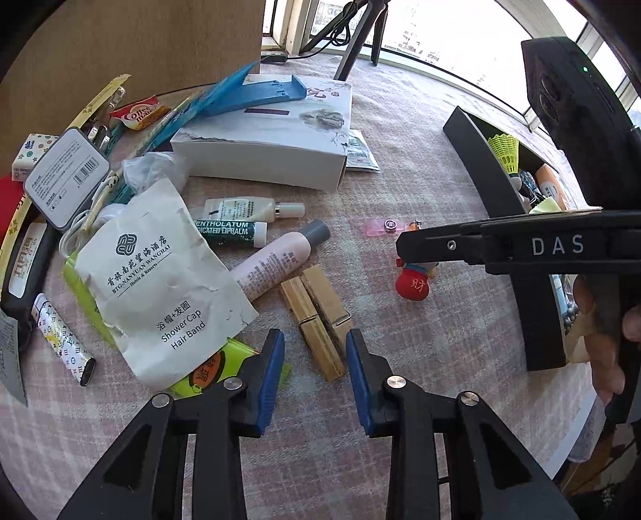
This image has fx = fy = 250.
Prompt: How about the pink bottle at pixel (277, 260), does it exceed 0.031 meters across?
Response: Nope.

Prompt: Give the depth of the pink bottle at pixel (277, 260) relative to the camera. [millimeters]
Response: Approximately 129 millimeters.

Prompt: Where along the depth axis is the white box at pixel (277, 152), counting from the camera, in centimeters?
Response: Approximately 13.6 centimeters.

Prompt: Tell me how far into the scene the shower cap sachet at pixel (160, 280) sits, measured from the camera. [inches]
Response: Approximately 4.0 inches.

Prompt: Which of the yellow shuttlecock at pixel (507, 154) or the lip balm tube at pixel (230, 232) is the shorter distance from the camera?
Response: The lip balm tube.

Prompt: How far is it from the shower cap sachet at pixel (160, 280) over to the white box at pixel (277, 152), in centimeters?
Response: Approximately 9.8 centimeters.

